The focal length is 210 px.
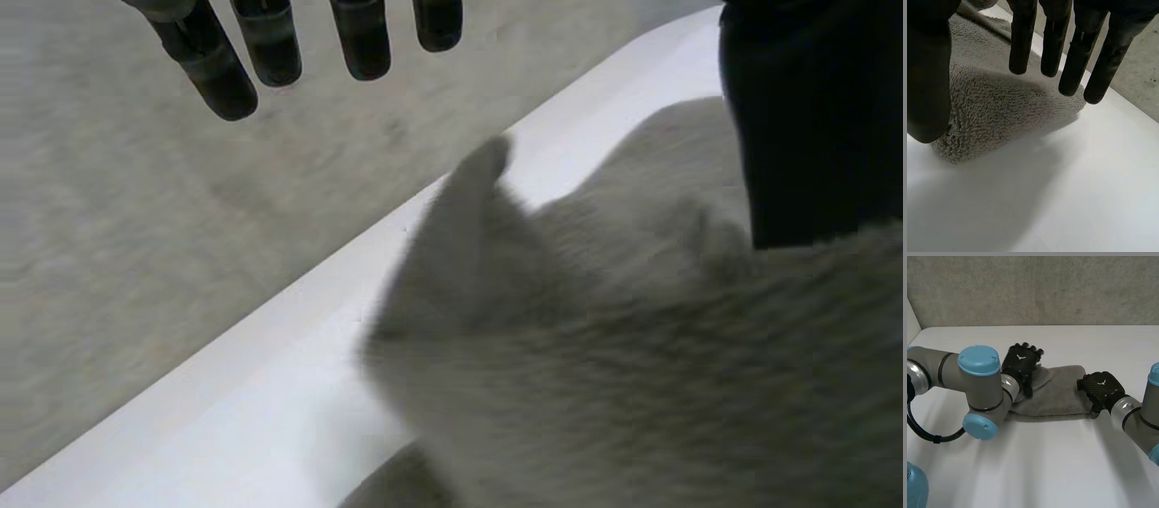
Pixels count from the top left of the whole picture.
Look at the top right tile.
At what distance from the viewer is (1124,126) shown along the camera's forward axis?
1.334 ft

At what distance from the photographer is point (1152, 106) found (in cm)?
56.0

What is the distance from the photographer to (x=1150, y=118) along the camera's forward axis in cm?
55.0

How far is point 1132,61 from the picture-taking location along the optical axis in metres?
0.56

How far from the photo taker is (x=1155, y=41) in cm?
52.8

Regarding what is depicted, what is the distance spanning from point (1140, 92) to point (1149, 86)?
0.97 inches

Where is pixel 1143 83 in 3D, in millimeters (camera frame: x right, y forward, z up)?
(291, 560, 112)

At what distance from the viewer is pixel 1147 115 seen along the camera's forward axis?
566mm

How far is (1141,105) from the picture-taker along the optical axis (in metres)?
0.57

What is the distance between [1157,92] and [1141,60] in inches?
3.59

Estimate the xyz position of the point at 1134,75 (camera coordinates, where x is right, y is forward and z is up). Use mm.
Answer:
(270, 568, 136)

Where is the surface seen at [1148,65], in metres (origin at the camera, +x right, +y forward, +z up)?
(0.297, 0.545, 0.156)

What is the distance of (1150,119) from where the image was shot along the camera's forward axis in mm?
538

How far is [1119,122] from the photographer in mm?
412
